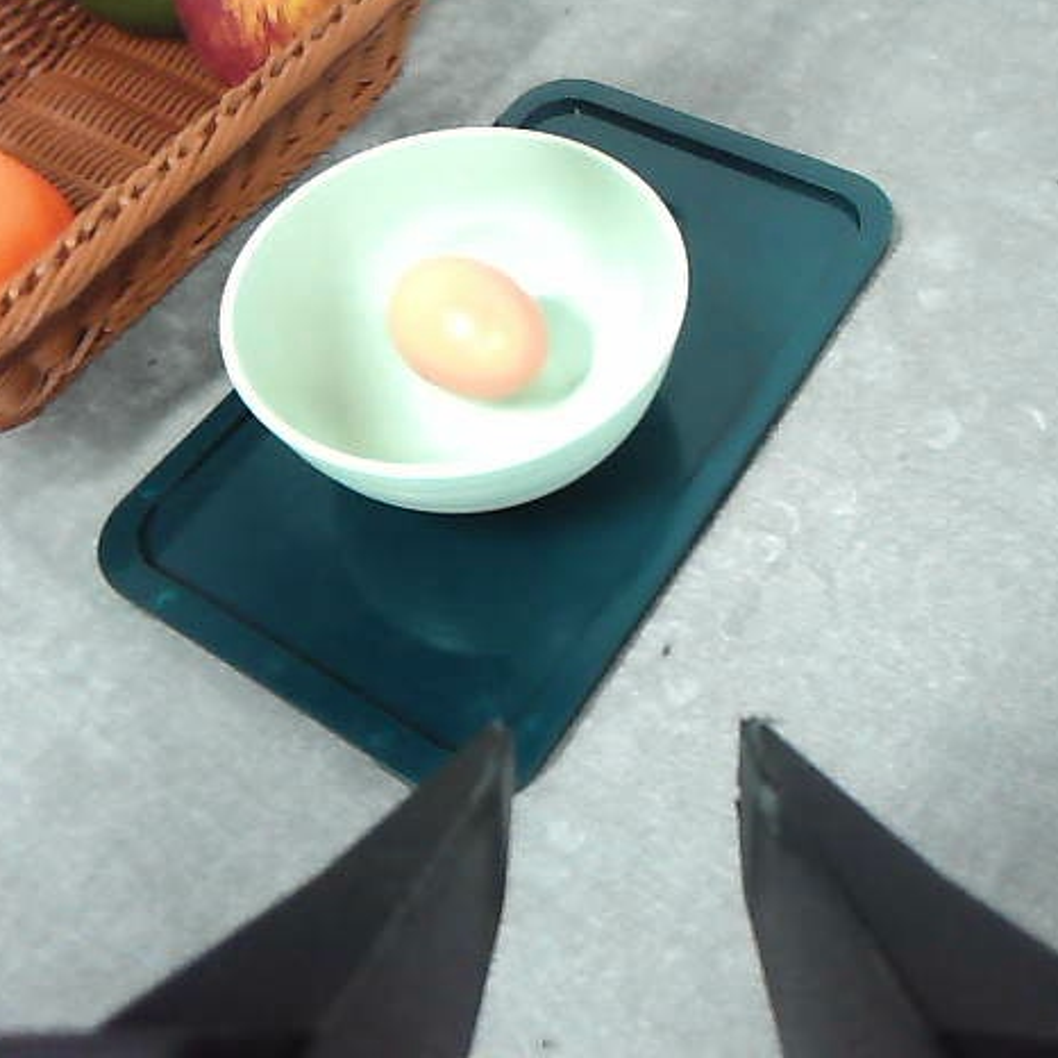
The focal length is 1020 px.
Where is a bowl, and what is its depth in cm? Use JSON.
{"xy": [552, 212], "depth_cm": 33.4}
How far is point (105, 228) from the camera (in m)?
0.32
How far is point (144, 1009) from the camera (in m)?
0.07
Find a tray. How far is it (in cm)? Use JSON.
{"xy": [407, 627], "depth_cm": 30.6}
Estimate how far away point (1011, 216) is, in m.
0.38
